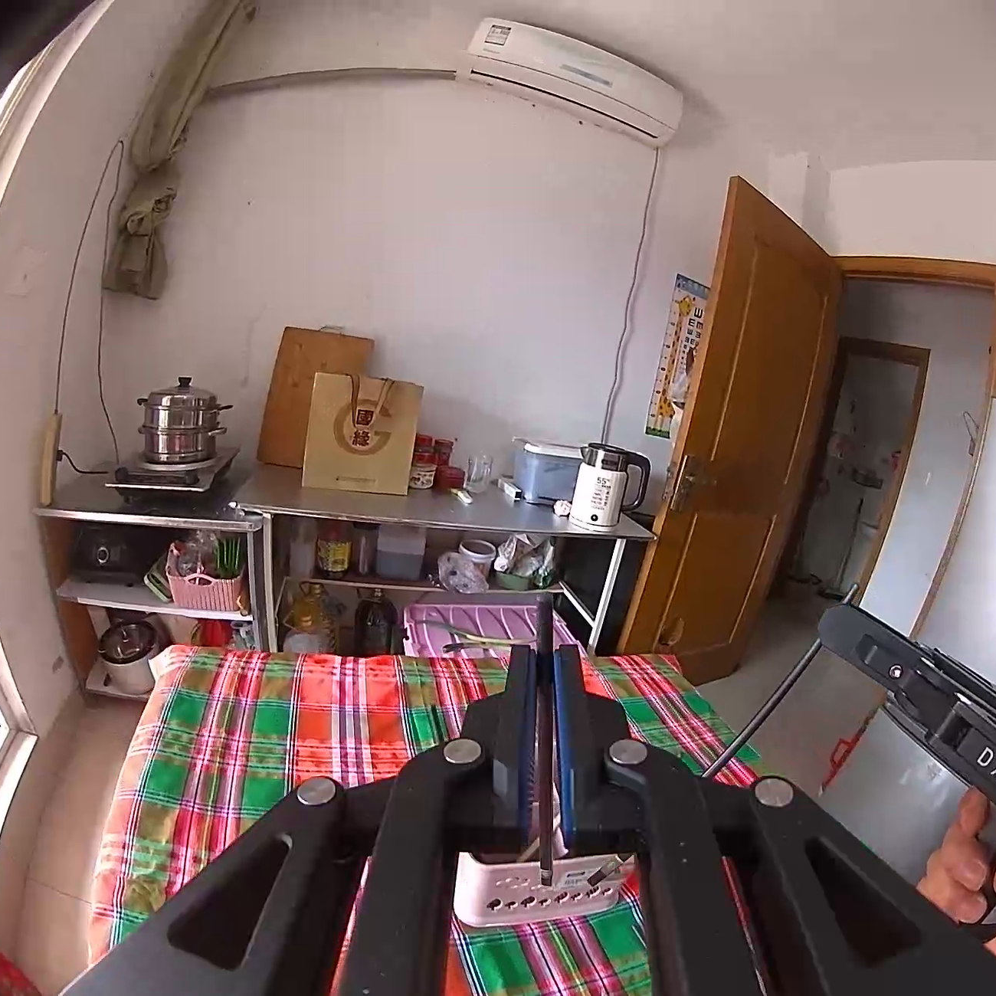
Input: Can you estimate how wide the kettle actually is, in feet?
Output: Close to 0.7 feet.
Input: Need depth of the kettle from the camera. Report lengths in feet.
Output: It's roughly 4.4 feet from the lens.
